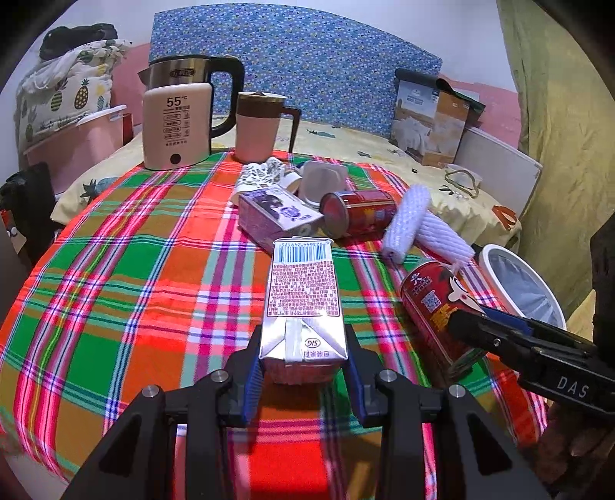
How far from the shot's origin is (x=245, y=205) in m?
0.214

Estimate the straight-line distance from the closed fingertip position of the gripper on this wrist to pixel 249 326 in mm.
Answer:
47

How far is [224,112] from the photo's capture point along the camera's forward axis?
3.753 ft

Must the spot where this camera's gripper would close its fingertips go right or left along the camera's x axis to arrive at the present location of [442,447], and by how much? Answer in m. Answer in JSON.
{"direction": "right", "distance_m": 0.044}

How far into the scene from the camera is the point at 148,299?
0.506 ft

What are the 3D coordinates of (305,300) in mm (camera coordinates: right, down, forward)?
(0, 14, 106)

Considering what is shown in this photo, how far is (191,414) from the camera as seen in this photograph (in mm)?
56

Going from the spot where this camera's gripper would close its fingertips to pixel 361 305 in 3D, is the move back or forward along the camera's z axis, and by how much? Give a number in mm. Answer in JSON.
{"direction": "forward", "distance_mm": 61}

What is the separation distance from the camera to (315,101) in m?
1.206

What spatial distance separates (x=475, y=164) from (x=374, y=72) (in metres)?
0.866

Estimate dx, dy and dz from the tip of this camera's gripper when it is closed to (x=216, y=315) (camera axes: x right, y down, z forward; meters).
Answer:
(-0.063, -0.002, 0.029)

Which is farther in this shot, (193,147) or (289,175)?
(193,147)

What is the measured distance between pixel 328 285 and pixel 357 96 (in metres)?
1.604

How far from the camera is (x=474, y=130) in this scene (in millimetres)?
1013

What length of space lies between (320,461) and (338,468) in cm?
1.2

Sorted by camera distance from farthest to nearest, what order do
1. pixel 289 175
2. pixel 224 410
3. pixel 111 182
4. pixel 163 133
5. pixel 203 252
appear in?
pixel 111 182 → pixel 163 133 → pixel 289 175 → pixel 203 252 → pixel 224 410

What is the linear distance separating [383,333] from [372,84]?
1633mm

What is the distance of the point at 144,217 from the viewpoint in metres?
0.227

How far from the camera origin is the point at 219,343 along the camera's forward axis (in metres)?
0.143

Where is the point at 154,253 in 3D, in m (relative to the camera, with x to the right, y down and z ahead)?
(-0.142, -0.015, 0.191)

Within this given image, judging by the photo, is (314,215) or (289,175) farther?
(289,175)

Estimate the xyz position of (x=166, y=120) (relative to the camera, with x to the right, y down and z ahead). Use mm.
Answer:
(-232, -248, 286)

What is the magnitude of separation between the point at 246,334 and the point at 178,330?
4.9cm

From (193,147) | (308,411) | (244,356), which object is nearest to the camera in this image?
(244,356)

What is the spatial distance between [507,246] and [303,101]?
140.9 cm

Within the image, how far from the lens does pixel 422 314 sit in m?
0.158

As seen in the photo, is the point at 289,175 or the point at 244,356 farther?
the point at 289,175
